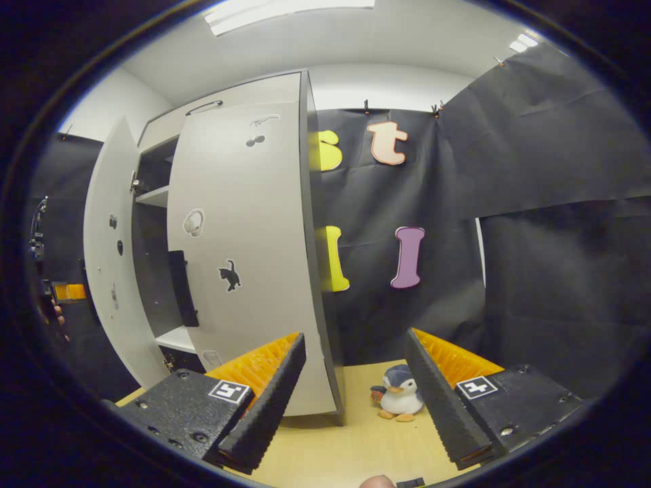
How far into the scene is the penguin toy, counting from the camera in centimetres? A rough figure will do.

45

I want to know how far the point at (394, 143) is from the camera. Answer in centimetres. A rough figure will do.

89

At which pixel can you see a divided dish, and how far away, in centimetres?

divided dish not found

